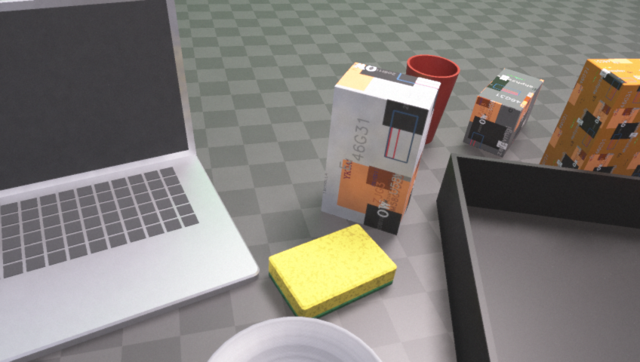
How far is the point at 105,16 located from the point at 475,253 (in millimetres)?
444

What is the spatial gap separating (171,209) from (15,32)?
233 millimetres

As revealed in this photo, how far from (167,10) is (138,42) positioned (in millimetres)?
48

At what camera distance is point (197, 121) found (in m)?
0.707

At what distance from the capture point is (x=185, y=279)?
461mm

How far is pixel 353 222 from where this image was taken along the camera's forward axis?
561 mm

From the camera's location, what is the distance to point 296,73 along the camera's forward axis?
858mm

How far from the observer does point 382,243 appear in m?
0.538

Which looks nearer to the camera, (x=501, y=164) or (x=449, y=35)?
(x=501, y=164)

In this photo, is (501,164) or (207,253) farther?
(501,164)

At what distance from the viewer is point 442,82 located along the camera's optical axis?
0.631 m

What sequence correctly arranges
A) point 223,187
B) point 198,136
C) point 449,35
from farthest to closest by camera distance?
point 449,35, point 198,136, point 223,187

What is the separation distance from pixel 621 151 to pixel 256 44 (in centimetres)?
66.2

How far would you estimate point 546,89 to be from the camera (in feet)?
2.920

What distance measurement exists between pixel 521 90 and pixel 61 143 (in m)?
0.619

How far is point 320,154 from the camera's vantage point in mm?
664

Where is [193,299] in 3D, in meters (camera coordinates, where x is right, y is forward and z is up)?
(-0.120, 0.449, -0.113)

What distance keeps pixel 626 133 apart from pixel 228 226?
0.472 meters

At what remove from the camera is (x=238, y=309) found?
1.484 ft

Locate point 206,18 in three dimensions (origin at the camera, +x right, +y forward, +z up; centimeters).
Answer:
(-24.9, 103.4, 35.6)

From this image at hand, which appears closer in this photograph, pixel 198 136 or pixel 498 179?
pixel 498 179

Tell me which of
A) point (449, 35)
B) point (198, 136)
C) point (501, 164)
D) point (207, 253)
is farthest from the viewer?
point (449, 35)

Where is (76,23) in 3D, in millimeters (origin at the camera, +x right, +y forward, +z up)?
(-251, 488, 162)
